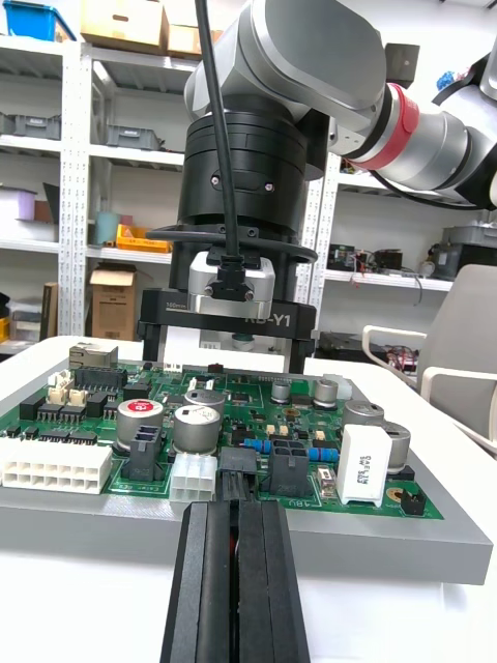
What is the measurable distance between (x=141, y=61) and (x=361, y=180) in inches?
55.44

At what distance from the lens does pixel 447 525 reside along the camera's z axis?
0.451 ft

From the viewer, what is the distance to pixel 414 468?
0.562ft

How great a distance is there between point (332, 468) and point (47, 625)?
11.5cm

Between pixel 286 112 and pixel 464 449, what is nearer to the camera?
pixel 286 112

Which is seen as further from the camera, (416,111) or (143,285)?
(143,285)

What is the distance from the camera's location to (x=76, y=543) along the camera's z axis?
0.13 metres

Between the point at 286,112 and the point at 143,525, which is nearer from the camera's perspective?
the point at 143,525

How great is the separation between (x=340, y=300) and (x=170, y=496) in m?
2.94

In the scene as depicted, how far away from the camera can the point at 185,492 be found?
0.449 feet

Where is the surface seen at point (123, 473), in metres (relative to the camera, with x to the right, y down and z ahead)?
(-0.044, 0.053, 0.148)

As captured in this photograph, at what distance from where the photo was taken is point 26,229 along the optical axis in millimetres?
2382

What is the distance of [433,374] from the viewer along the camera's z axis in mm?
1082

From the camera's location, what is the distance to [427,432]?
57.2 cm

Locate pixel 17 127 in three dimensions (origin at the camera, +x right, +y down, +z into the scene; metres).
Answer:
(-1.245, -1.106, 2.195)

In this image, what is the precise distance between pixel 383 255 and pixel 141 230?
1662 mm

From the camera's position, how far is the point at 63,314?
7.760ft
